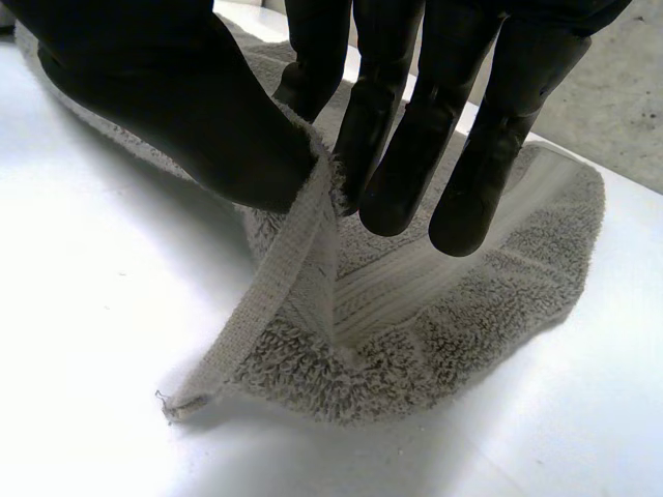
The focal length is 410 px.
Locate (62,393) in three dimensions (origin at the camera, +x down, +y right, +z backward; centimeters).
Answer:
(4.8, -8.5, -13.0)

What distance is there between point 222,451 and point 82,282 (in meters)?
0.088

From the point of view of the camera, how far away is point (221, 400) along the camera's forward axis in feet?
0.460

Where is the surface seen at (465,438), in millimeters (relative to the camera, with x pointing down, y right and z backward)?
(74, 53, -156)

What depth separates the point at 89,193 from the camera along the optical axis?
0.203m

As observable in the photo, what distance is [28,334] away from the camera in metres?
0.140

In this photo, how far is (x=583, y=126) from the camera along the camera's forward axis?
0.562 meters

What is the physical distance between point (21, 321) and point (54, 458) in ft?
0.169

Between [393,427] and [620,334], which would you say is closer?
[393,427]

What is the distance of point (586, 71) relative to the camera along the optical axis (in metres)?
0.543

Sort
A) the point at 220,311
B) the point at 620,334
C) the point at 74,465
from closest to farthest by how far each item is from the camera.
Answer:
the point at 74,465 → the point at 220,311 → the point at 620,334

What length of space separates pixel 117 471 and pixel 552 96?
660mm

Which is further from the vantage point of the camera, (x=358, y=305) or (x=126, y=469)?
(x=358, y=305)

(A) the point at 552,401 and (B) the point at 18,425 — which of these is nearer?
(B) the point at 18,425

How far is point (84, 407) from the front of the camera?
5.07 inches

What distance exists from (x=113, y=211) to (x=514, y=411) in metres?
0.203

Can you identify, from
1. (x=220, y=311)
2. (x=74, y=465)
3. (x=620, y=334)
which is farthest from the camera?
(x=620, y=334)

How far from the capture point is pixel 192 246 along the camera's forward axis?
19.2 cm

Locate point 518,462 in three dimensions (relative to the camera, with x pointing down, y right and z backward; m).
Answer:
(0.083, 0.073, -0.154)

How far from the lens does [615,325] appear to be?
0.238m

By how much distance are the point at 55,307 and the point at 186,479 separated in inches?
3.19

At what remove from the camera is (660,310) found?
27.4 cm
